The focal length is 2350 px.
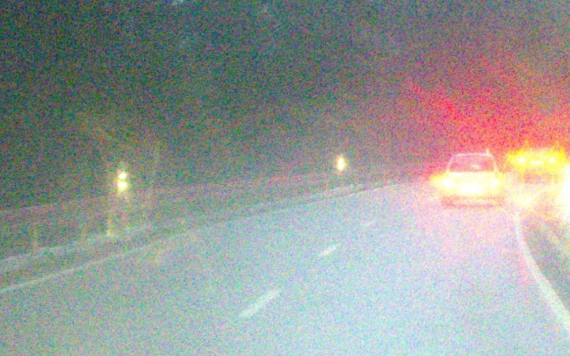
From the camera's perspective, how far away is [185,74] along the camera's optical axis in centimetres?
6289

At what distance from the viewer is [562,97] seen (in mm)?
45310

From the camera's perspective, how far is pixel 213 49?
209ft

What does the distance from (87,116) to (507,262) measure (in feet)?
30.1

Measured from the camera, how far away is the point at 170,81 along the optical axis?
62.7 meters

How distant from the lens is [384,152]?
79.7 meters

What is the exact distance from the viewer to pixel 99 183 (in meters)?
47.8

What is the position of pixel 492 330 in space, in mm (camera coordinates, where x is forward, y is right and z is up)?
(45439, 4022, -2927)

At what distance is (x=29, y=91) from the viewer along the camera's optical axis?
45.0 metres

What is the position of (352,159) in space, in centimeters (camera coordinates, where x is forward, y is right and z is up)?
(7975, 228, 63)

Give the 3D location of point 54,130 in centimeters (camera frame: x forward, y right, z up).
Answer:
(4793, -466, 95)

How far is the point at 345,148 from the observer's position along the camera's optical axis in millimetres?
79939

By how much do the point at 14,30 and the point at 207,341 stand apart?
3059cm

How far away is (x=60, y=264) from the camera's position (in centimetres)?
2912

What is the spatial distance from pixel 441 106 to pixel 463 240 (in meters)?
2.61
